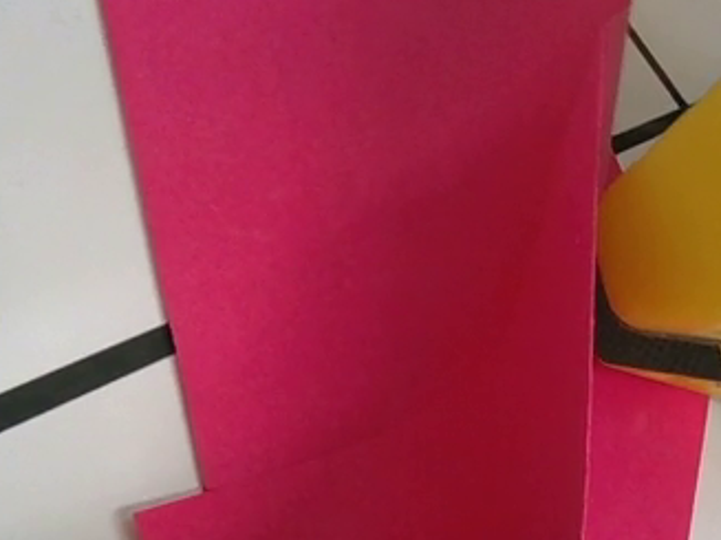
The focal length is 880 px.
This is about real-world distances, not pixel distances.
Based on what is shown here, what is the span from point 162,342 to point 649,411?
0.080 metres

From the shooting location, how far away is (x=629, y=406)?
0.458 feet

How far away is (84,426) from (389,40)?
87mm

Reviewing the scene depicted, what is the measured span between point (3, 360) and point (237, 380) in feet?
0.086

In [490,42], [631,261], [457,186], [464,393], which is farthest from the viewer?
[490,42]

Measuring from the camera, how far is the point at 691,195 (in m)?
0.085

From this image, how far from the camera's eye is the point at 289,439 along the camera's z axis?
11.1 cm

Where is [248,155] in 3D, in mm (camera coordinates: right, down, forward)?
(-16, -16, 130)

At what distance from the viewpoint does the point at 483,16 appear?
0.173 metres

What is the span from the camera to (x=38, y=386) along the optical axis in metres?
0.102

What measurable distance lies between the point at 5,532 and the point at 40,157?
0.047m

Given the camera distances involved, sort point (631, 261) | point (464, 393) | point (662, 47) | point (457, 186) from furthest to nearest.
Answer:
1. point (662, 47)
2. point (457, 186)
3. point (464, 393)
4. point (631, 261)

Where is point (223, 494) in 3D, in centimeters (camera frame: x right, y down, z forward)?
(-1.6, 2.6, 10.4)

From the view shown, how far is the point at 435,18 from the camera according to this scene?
165 millimetres

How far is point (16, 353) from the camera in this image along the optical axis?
0.103 m

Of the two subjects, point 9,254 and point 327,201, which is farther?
point 327,201

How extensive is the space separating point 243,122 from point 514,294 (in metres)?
0.049

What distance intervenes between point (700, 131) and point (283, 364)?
0.198 ft

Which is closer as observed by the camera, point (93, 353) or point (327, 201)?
point (93, 353)

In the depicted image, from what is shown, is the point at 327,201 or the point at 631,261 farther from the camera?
the point at 327,201

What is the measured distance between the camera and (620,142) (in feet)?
0.579

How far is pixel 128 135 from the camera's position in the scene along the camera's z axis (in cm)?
12.4

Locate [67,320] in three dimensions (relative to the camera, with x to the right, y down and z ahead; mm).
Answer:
(-34, 6, 107)
